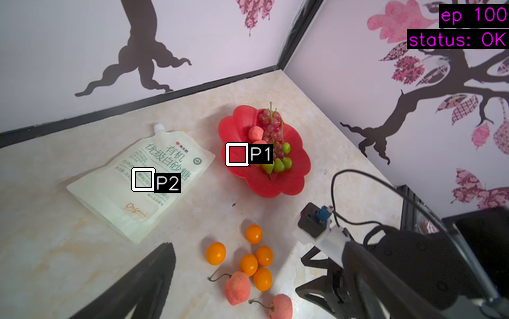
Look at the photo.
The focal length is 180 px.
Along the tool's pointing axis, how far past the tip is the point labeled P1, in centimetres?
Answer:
33.7 centimeters
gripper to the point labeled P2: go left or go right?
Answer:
left
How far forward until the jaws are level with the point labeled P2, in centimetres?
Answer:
20.6 centimeters
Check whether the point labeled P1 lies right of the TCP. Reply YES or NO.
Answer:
NO
